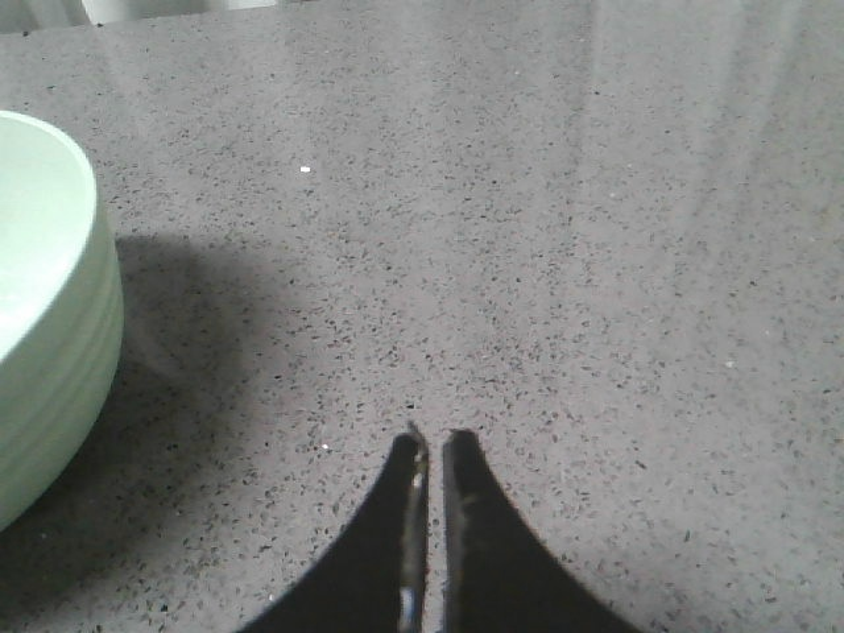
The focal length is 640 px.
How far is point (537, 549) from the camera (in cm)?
7.7
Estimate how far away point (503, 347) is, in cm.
27.6
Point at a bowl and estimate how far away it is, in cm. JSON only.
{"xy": [40, 303], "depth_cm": 17.6}
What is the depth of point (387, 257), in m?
0.322
